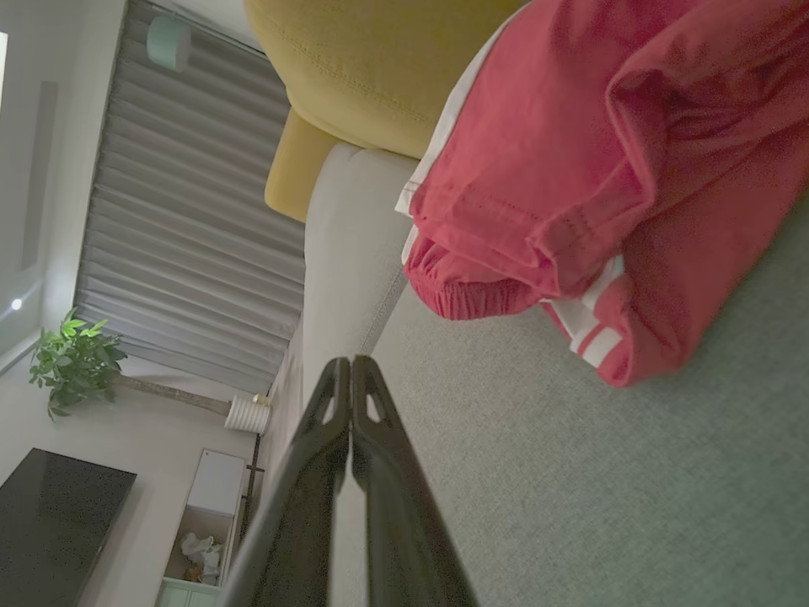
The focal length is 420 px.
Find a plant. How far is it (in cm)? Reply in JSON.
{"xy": [77, 367], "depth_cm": 326.7}
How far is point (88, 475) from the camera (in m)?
2.819
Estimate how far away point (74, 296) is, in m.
3.958
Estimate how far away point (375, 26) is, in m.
0.442
